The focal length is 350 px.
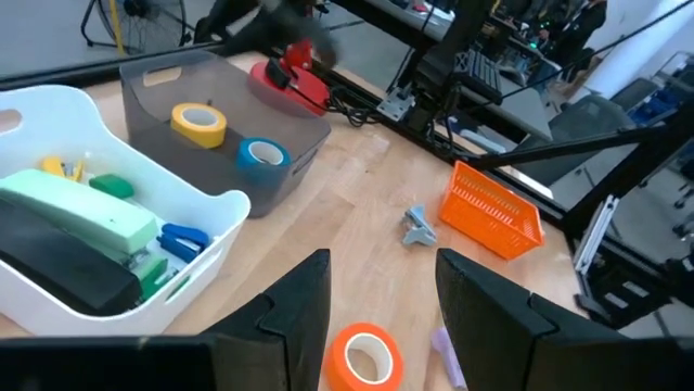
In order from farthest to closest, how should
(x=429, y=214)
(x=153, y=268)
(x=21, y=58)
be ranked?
(x=21, y=58) > (x=429, y=214) > (x=153, y=268)

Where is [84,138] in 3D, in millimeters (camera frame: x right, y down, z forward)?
(-232, -53, 303)

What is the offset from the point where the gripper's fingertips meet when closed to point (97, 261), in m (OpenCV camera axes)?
(-0.164, 0.019, 0.102)

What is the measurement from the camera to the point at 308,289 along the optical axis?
0.08 metres

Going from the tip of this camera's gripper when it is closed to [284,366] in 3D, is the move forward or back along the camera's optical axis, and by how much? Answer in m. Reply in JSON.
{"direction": "back", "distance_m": 0.051}

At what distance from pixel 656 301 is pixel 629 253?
3.93 inches

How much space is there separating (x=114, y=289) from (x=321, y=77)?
58.4 cm

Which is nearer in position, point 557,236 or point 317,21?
point 317,21

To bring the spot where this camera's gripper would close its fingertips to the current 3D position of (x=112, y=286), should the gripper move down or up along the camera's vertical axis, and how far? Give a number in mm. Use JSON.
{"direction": "down", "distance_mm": 32}

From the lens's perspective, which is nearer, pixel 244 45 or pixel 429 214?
pixel 244 45

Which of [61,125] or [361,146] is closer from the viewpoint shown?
[61,125]

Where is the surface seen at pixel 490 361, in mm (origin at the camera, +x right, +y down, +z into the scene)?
(30, 34, 74)

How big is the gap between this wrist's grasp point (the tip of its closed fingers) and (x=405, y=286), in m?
0.30

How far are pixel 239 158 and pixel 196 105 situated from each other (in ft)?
0.30

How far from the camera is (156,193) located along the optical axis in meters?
0.31

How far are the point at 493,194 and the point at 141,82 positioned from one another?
51.5 cm

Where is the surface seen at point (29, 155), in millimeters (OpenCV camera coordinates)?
(-261, -35, 283)

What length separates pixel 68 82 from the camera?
1.282ft

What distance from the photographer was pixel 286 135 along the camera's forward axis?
1.475 feet

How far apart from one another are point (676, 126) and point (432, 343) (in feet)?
1.73

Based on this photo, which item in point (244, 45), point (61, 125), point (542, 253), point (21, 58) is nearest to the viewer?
point (61, 125)

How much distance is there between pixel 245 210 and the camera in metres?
0.27

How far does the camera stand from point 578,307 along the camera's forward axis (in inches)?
19.90

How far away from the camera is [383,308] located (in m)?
0.36

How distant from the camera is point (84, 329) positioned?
0.18 metres

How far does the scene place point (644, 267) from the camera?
665mm
